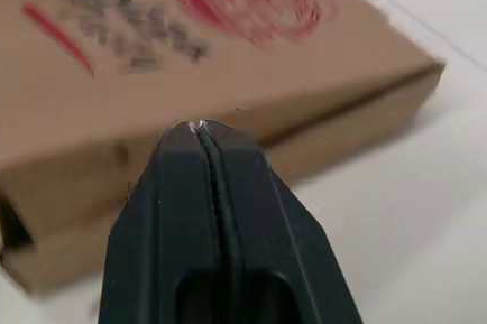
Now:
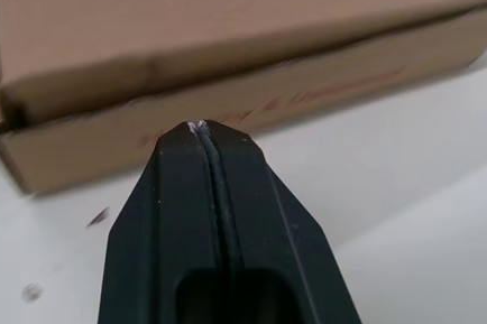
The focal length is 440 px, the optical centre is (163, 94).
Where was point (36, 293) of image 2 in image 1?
out of view
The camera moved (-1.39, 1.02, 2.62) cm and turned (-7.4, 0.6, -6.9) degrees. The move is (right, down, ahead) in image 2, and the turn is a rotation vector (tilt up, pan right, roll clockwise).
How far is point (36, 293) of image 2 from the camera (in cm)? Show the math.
Same point in image 1: out of view, so can't triangulate
Estimated depth ~ 13.6 cm
